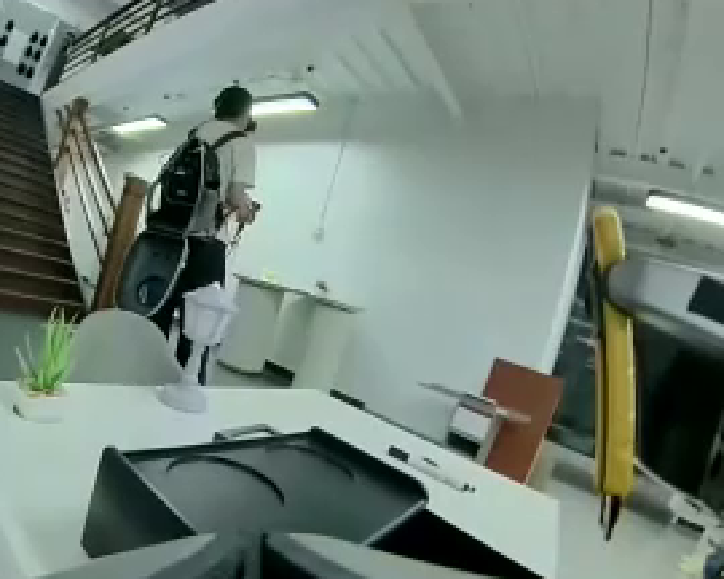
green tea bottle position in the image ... no green tea bottle in view
